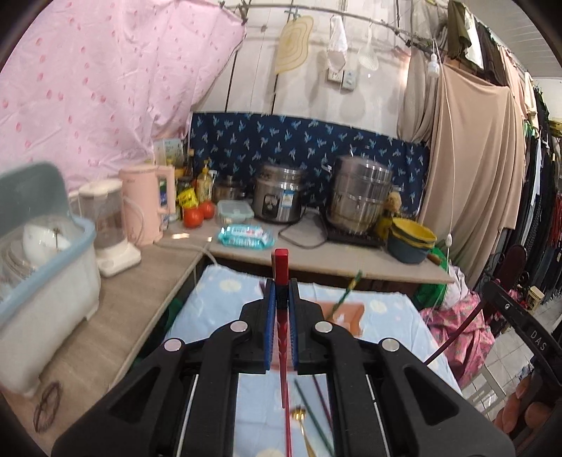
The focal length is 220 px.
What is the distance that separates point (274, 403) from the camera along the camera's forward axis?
0.292 meters

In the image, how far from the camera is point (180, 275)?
513mm

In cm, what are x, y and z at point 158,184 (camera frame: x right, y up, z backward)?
(-38.9, 13.9, -59.4)

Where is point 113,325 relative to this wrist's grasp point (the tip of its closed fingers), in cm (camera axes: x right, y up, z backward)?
(-34.1, -16.3, -17.4)

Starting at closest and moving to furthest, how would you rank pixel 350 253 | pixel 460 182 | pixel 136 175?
pixel 136 175
pixel 350 253
pixel 460 182

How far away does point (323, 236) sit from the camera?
97.2 cm

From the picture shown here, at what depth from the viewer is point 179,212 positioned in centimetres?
87.3

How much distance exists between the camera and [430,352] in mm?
413

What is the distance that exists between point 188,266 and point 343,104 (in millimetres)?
1216

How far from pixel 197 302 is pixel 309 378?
32.0cm

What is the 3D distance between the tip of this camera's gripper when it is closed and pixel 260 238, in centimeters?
64.8

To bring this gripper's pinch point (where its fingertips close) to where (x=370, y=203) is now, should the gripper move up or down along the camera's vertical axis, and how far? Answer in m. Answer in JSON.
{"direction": "up", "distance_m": 0.138}

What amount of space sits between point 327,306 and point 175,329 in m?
0.331

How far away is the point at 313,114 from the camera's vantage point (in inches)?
45.83

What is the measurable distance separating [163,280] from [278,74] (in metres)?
1.251

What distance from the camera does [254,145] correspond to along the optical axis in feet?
3.782

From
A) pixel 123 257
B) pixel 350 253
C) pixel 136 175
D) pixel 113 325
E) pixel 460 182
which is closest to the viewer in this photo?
pixel 113 325

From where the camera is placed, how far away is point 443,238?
3.718 feet

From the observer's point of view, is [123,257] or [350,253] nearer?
[123,257]

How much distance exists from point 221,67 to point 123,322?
4.422 ft

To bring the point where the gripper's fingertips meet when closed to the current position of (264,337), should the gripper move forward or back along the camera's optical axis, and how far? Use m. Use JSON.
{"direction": "back", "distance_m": 0.055}

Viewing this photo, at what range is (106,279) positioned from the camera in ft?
1.355

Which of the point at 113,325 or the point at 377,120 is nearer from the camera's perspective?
the point at 113,325

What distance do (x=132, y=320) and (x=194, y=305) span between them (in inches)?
6.62

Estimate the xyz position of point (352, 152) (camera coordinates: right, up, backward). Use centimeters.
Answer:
(39.9, 42.7, -112.8)

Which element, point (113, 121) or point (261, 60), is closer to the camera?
point (113, 121)

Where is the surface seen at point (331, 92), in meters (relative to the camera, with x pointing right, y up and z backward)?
(0.302, 0.826, -1.104)
